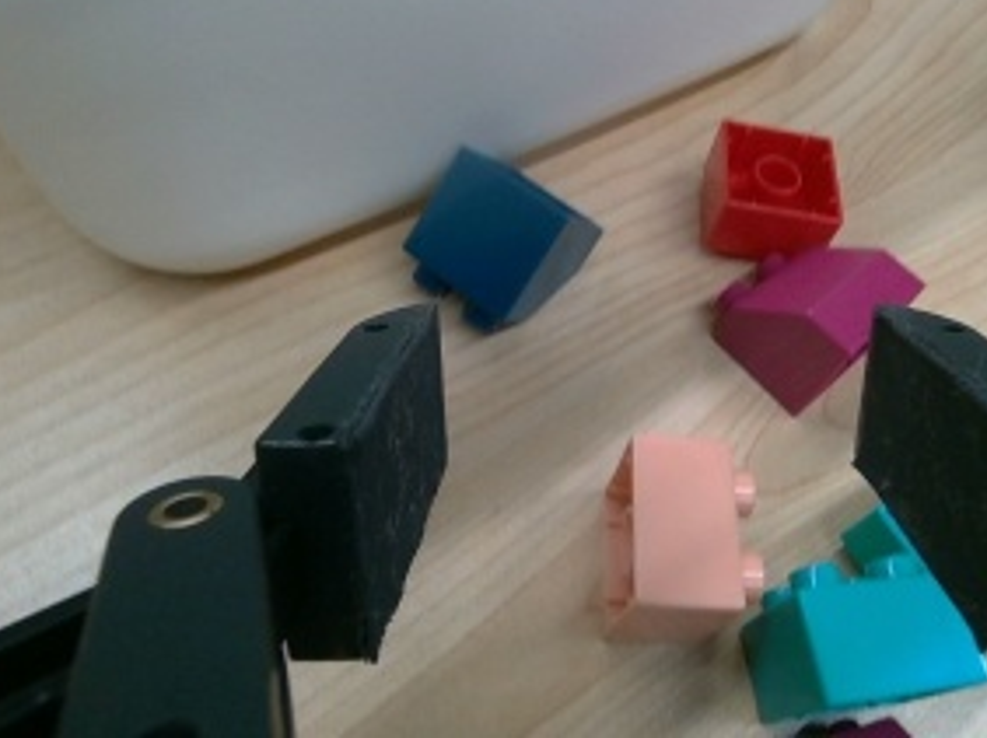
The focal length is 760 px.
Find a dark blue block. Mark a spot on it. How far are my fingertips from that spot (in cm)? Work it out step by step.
Where the fingertips would meet: at (646, 370), depth ≈ 11.4 cm
Dark blue block: at (502, 239), depth ≈ 17.2 cm
Ahead = object depth − fingertip depth = 17.2 − 11.4 = 5.8 cm
Right of the fingertips ≈ -2.8 cm
Down from the fingertips ≈ -2.6 cm
Distance = √(ahead² + right² + down²) = √(5.8² + (-2.8)² + (-2.6)²) = 6.9 cm
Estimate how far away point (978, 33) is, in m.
0.293
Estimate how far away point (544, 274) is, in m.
0.176
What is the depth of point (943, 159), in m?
0.248
